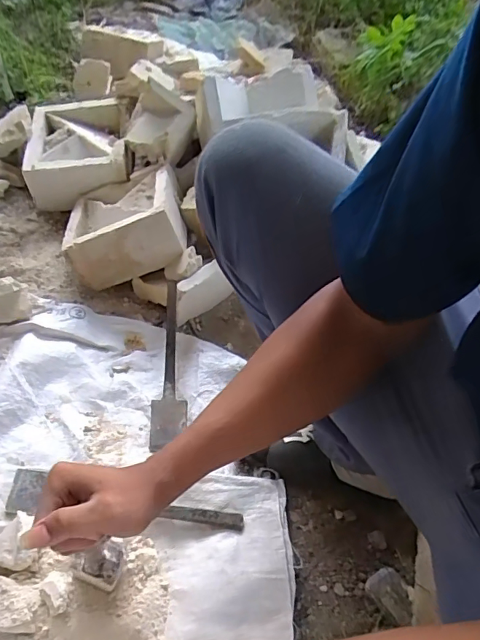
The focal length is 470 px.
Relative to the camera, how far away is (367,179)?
38.6 cm

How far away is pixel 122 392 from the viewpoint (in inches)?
28.82

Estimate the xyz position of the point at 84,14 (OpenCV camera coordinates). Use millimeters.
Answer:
(-510, -937, 1667)

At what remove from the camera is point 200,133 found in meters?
0.981

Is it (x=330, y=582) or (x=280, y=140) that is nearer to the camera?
(x=280, y=140)

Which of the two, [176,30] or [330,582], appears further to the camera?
[176,30]

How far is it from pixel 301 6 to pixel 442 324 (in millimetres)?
1817

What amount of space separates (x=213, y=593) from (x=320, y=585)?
0.140 metres

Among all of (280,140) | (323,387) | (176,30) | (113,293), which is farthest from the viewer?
(176,30)

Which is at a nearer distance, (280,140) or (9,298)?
(280,140)

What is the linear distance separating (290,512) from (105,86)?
3.869 feet

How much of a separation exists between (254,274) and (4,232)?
0.620 metres

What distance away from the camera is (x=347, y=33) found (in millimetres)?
1614

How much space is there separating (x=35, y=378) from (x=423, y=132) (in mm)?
607

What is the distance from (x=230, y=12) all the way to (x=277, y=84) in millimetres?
1036

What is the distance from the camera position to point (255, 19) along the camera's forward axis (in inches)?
73.86

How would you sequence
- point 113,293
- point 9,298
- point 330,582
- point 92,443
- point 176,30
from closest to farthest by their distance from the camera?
point 330,582
point 92,443
point 9,298
point 113,293
point 176,30

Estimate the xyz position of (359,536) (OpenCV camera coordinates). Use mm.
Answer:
(163, 303, 636)

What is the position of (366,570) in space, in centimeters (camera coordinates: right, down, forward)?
(16.7, 33.6, 60.5)

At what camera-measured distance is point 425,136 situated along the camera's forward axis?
325 mm

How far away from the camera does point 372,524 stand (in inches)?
25.48

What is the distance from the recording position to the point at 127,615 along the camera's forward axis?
1.660 ft

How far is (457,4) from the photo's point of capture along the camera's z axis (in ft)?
6.285
